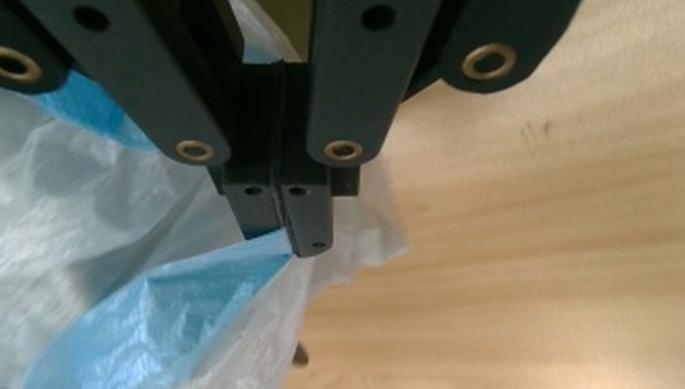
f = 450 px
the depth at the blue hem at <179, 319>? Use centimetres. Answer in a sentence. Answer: Its depth is about 12.9 cm.
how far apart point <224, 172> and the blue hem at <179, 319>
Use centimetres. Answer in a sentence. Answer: I get 6.3 cm.
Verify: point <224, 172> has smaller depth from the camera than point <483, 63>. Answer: no
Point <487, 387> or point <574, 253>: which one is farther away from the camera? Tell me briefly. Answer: Point <487, 387>, I'd say.
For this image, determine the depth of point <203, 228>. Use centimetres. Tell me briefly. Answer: 15.1 cm from the camera.
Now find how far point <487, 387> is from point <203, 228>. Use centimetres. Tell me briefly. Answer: ~28.7 cm
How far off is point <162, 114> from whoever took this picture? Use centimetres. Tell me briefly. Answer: Looks like 6.8 cm.
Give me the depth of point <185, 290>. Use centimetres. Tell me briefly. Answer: Looks like 13.2 cm.
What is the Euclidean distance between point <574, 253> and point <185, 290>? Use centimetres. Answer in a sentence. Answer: I get 21.4 cm.
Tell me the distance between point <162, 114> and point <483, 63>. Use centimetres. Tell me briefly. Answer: Roughly 4.8 cm in a straight line.
